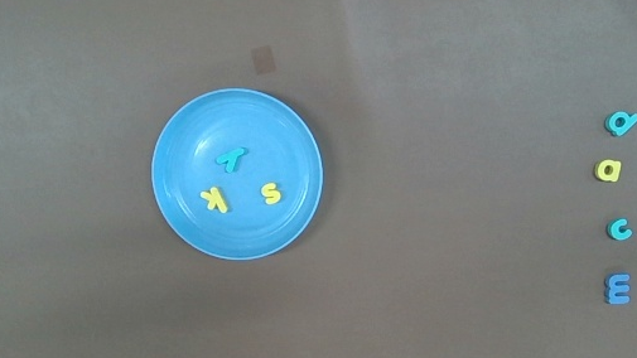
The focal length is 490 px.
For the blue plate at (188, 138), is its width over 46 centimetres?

nope

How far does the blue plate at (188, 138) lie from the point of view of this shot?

approx. 22.5 inches

